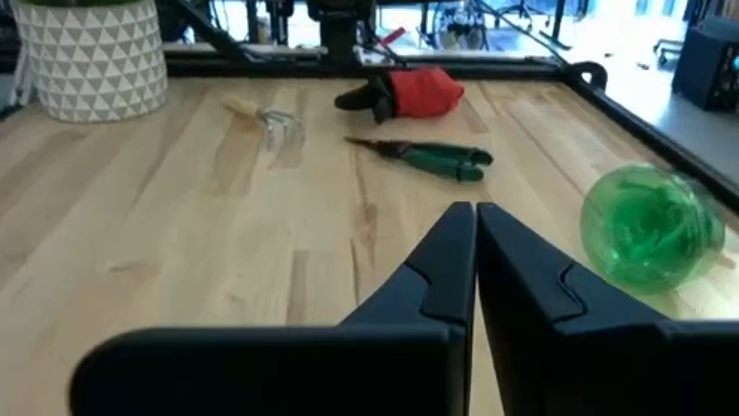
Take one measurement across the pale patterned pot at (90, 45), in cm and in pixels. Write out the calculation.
True size: about 12.2 cm
Opposite edges: (89, 8), (89, 121)
Size in the image = 121 - 8 = 113 px
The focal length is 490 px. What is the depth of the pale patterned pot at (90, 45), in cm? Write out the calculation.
Distance from the camera = focal length * true size / size in the image = 490 * 12.2 / 113 = 52.9 cm
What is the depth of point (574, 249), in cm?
39.2
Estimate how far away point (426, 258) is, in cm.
7.6
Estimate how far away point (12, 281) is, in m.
0.312
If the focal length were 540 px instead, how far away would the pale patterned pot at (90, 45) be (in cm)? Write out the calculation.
Distance from the camera = focal length * true size / size in the image = 540 * 12.2 / 113 = 58.3 cm
